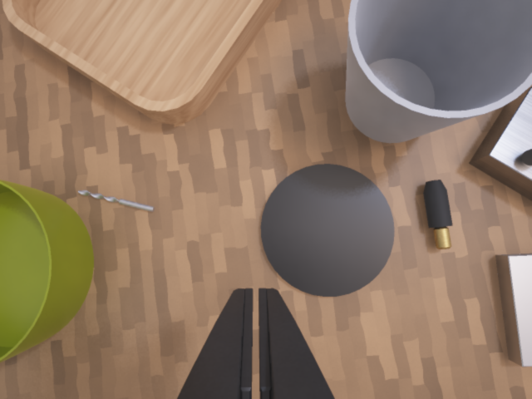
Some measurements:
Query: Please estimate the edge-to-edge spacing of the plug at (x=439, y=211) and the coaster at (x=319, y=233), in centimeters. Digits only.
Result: 2.1
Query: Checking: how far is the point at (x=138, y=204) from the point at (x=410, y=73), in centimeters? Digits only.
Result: 20.7
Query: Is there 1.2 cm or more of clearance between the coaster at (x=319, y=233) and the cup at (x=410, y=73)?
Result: yes
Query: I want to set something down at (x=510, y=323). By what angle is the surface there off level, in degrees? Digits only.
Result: 90
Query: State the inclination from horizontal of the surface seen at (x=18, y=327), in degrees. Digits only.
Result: 0
